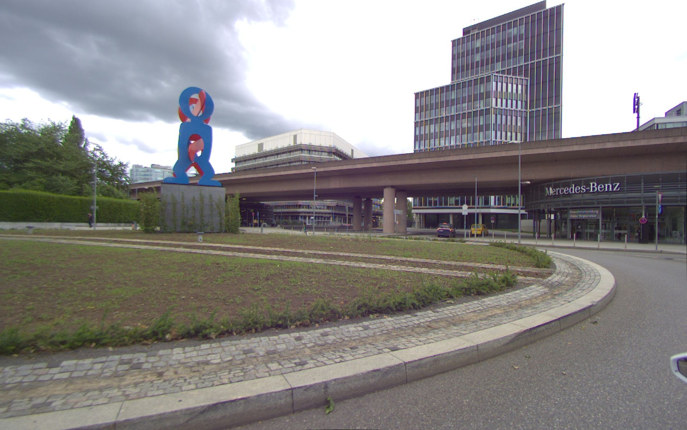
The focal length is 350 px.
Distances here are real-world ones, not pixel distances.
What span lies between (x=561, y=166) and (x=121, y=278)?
51.4 m

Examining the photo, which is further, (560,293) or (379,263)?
(379,263)

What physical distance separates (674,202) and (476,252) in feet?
135

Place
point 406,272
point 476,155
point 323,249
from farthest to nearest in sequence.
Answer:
point 476,155
point 323,249
point 406,272

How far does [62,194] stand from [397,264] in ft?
175

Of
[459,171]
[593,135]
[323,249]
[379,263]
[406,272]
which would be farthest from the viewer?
[459,171]

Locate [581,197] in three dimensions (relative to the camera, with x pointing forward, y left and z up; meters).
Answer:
(42.09, -28.19, 2.29)

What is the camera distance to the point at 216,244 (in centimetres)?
1155

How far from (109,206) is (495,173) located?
186 ft

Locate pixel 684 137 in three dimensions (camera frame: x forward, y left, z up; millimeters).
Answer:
(36432, -35007, 8009)

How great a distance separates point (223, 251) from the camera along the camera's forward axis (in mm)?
9983

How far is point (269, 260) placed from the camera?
8.48 metres

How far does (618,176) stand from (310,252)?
5077 centimetres

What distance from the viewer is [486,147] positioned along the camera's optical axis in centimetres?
4691

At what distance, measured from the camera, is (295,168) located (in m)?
66.4

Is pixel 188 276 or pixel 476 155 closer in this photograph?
pixel 188 276

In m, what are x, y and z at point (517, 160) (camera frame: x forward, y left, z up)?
(48.51, -23.58, 7.58)

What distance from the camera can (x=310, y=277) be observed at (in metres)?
6.95

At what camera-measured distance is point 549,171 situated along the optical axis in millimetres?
46399

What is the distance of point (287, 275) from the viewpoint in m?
6.98

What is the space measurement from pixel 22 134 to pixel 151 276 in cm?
5896

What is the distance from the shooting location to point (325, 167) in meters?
62.2

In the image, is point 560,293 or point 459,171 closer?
point 560,293
